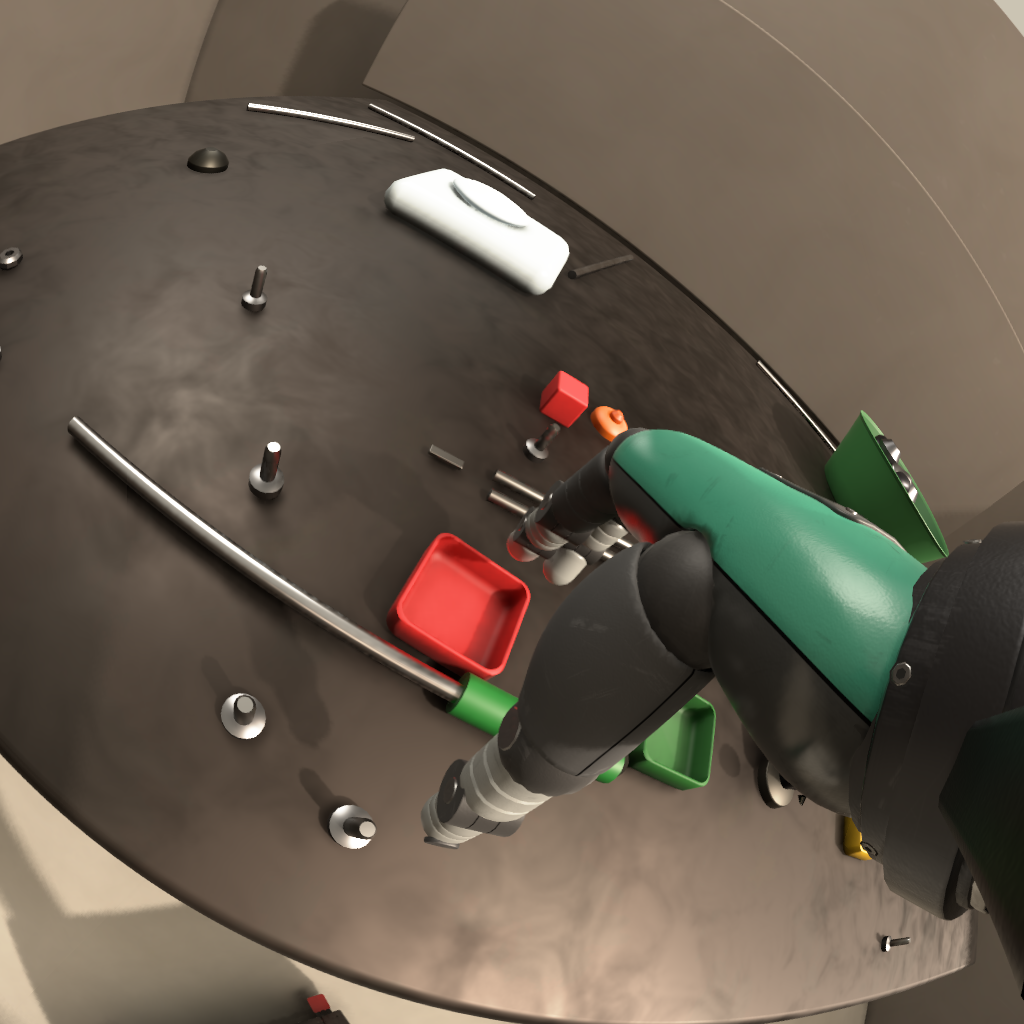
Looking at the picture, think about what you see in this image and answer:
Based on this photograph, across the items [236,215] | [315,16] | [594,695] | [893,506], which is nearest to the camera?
[594,695]

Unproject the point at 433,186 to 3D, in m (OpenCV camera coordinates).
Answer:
(-0.104, -0.431, 0.545)

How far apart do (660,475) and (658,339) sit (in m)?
0.77

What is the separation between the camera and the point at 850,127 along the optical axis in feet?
2.41

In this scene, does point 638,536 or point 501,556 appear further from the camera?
point 501,556

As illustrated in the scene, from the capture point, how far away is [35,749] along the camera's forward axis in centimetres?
12.7

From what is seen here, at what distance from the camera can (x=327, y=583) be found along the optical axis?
0.26 metres

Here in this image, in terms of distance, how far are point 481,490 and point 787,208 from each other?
3.940 ft

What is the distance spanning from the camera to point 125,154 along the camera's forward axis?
35.5cm

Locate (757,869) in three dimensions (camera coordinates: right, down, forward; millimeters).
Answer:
(203, 295, 293)

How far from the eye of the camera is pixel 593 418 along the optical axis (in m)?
0.50

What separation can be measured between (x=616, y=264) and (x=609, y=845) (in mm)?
996

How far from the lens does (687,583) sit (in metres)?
0.09

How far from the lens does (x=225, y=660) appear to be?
0.21m

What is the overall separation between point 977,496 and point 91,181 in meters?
2.31

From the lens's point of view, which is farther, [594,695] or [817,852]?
[817,852]

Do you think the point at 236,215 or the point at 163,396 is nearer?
the point at 163,396

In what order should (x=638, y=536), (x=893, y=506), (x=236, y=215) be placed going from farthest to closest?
(x=893, y=506)
(x=236, y=215)
(x=638, y=536)

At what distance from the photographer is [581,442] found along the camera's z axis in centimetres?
47.3

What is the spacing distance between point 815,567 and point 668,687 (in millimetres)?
40

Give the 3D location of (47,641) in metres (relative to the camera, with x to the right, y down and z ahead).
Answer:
(-0.224, 0.063, 0.155)

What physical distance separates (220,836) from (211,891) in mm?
28

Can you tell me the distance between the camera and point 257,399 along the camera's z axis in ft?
0.98
